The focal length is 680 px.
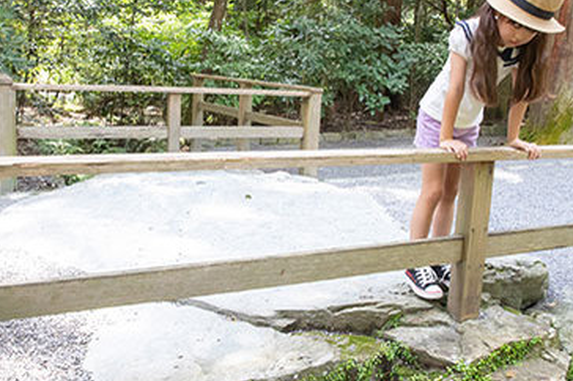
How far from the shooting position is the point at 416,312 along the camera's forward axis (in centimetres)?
344

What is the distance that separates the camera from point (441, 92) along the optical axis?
3.19 meters

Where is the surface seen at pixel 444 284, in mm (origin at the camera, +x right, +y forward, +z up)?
(842, 3656, -497)

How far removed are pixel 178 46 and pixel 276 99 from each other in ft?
6.37

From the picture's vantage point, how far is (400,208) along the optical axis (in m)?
5.89

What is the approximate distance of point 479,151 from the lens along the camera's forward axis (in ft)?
9.75

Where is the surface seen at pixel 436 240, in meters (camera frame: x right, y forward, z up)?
(0.69, 3.16, -0.23)

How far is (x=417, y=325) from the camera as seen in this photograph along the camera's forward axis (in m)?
3.34

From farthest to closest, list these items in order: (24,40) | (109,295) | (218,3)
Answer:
(218,3) > (24,40) > (109,295)

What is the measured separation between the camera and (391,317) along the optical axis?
3361 millimetres

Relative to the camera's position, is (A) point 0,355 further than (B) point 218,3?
No

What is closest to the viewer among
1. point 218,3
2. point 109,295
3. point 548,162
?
point 109,295

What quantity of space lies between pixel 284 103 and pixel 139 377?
788 centimetres

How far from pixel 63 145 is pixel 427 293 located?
5.78 meters

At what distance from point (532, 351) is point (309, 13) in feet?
26.3

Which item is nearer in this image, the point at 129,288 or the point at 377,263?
the point at 129,288

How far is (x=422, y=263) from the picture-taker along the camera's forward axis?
10.4ft

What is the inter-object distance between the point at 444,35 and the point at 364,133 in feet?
8.01

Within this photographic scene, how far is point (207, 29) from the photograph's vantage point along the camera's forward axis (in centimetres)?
997

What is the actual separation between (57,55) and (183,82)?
64.6 inches

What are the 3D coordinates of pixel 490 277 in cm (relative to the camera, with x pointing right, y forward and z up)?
(112, 378, -48)

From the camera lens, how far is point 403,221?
17.9ft

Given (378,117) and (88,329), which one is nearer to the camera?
(88,329)
